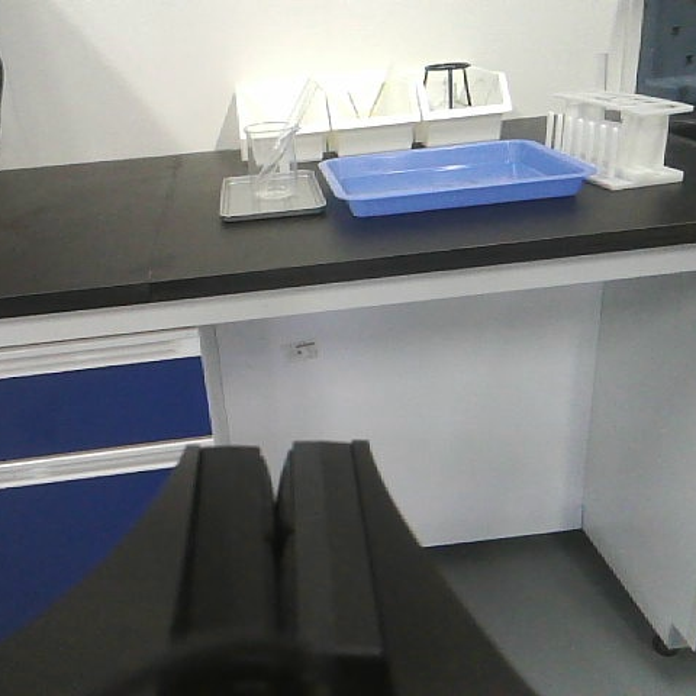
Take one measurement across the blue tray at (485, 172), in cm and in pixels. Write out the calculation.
Physical size ≈ 32.9 cm
Opposite edges: (330, 189), (584, 162)
Apparent size = √((584 - 330)² + (189 - 162)²) = 255 px
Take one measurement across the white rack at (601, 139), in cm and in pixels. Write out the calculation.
Physical size ≈ 17.3 cm
Opposite edges: (547, 135), (664, 145)
Apparent size = √((664 - 547)² + (145 - 135)²) = 117 px
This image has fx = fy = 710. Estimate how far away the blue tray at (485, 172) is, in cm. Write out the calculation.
Depth = focal length × physical size / apparent size = 710 × 32.9 / 255 = 91.6 cm
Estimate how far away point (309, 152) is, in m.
1.249
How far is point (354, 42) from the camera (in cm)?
138.1
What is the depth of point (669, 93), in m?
1.352
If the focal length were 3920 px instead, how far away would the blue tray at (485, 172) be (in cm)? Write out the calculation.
Depth = focal length × physical size / apparent size = 3920 × 32.9 / 255 = 505.8 cm
